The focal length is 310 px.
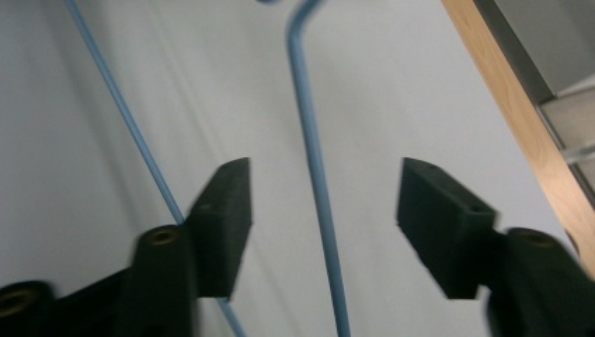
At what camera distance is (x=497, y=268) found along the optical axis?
7.1 centimetres

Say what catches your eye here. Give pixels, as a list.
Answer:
- blue wire [313,162]

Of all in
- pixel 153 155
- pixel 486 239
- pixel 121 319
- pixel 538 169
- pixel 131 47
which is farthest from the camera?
pixel 538 169

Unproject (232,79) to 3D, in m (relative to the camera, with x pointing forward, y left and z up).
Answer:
(0.264, 0.056, 0.078)

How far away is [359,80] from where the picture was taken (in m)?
0.31

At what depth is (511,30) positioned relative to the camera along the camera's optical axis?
64.39 inches

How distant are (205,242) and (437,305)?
0.807 ft

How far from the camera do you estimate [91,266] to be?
0.632 feet

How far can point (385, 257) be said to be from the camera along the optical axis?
0.25 metres

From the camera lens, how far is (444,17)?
381 mm

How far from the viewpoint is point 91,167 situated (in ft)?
0.69

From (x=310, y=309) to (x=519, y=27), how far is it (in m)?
2.02

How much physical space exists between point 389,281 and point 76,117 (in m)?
0.27

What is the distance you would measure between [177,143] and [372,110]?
7.19 inches

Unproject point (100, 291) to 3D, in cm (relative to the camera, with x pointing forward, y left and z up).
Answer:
(6.4, 4.2, -2.6)

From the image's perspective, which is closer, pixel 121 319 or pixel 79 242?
pixel 121 319

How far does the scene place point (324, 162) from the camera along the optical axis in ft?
0.87

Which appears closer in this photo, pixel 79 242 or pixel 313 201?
pixel 79 242
